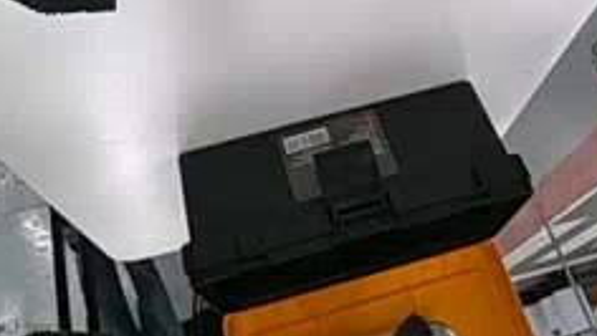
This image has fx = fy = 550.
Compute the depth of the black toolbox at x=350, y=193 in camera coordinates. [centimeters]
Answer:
53.8
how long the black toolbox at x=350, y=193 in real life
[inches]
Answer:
12.9
